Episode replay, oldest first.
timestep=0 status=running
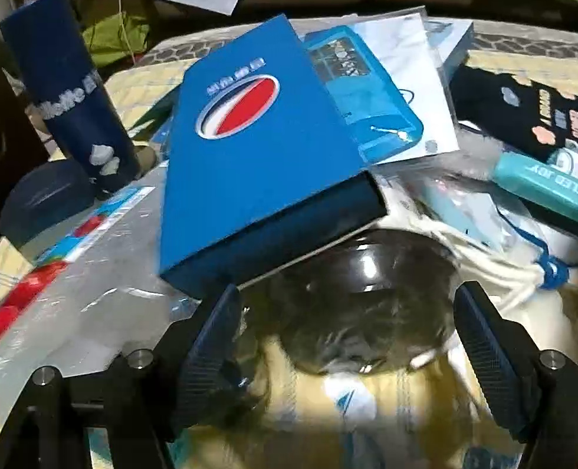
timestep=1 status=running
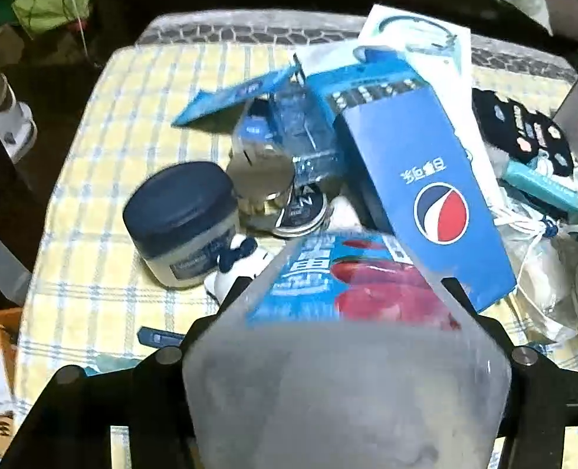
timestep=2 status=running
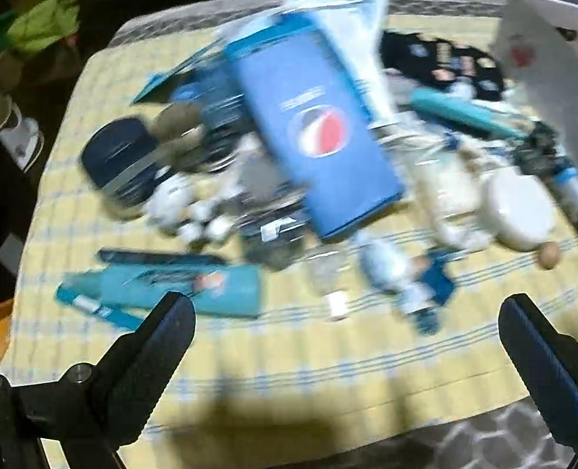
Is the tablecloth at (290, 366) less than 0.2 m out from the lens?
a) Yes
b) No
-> b
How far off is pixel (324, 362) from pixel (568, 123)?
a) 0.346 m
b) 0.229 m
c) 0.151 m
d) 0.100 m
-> a
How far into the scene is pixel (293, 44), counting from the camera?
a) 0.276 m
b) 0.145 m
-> a
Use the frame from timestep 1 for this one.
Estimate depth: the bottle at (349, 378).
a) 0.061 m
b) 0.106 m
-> a
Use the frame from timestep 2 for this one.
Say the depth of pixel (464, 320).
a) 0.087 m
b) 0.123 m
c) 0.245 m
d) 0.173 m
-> c
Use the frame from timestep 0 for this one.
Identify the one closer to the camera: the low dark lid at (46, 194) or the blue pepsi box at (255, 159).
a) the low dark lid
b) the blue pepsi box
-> b
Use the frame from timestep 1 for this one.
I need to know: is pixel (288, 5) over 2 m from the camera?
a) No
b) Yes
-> a
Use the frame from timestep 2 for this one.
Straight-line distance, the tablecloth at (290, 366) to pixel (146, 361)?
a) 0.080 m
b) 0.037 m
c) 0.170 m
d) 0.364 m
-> c
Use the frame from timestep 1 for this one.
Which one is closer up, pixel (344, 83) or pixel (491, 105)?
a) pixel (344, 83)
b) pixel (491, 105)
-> a
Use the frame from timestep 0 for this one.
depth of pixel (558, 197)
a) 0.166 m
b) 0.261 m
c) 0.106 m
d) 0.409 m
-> a
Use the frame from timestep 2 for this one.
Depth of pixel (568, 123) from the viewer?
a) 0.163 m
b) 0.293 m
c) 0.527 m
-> b
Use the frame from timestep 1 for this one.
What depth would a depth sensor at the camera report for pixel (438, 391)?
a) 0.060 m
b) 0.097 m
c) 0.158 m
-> a
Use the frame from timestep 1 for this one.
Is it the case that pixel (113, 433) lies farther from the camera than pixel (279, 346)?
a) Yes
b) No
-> a
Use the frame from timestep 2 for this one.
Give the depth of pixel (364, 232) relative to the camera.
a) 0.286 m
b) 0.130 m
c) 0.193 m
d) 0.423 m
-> a
